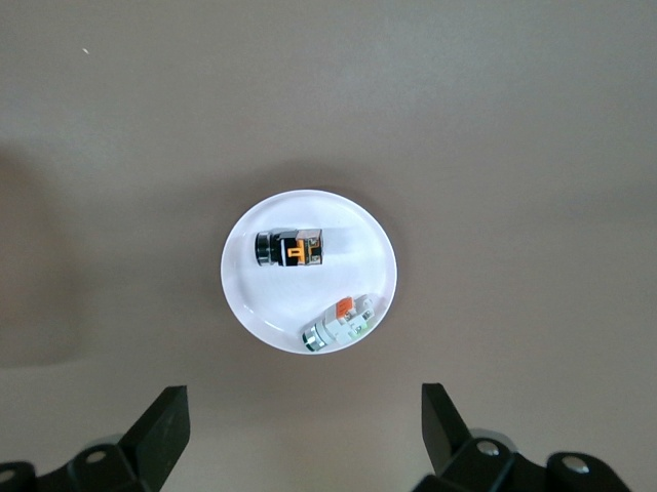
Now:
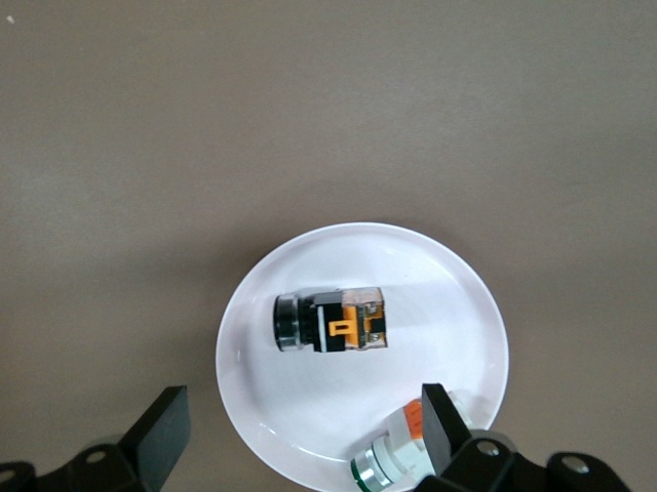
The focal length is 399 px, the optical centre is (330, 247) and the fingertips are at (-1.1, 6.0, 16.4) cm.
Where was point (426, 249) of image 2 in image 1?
[351, 207]
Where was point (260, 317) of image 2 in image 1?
[247, 245]
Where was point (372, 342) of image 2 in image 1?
[313, 261]
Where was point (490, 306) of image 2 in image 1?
[387, 244]
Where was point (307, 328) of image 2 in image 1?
[275, 252]
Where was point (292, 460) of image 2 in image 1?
[268, 333]
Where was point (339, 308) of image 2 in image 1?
[293, 240]
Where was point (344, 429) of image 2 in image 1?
[299, 315]
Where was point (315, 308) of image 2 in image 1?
[279, 240]
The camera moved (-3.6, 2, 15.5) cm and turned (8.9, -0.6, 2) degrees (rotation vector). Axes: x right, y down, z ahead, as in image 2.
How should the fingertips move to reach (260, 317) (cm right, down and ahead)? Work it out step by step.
In image 1: (247, 245)
Lens distortion: small
Without the rotation = (247, 245) rotated by (-8.9, 0.6, -2) degrees = (251, 310)
Shift in x = 251 - 260 = -9 px, too small to triangulate
Estimated depth ~ 26.0 cm
Right of the camera = (x - centre x) * depth / focal length = (260 - 330) * 26.0 / 399 = -4.6 cm
Down from the camera = (y - centre y) * depth / focal length = (317 - 247) * 26.0 / 399 = 4.6 cm
Offset = (right, down, depth) - fingertips = (-4.6, 4.6, 26.0) - (-1.1, 6.0, 16.4) = (-3.5, -1.4, 9.6) cm
Would the fingertips close on that exact spot? no
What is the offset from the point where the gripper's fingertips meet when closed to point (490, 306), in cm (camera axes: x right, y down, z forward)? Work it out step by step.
In image 1: (387, 244)
Lens distortion: small
Without the rotation = (387, 244) rotated by (-8.9, 0.6, -2) degrees = (393, 304)
Shift in x = 393 - 490 = -97 px
Pixels from centre = 393 - 330 = 63 px
Depth = (focal length * move right - pixels from centre * move ahead) / shift = (399 * (-3.6) - 63 * 15.5) / (-97) = (-1436.4 - 976.5) / (-97) = -2412.9 / (-97) = 24.9 cm
Right of the camera = (x - centre x) * depth / focal length = (490 - 330) * 24.9 / 399 = 10.0 cm
Down from the camera = (y - centre y) * depth / focal length = (306 - 247) * 24.9 / 399 = 3.7 cm
Offset = (right, down, depth) - fingertips = (10.0, 3.7, 24.9) - (-1.1, 6.0, 16.4) = (11.1, -2.3, 8.5) cm
Would the fingertips close on that exact spot? no
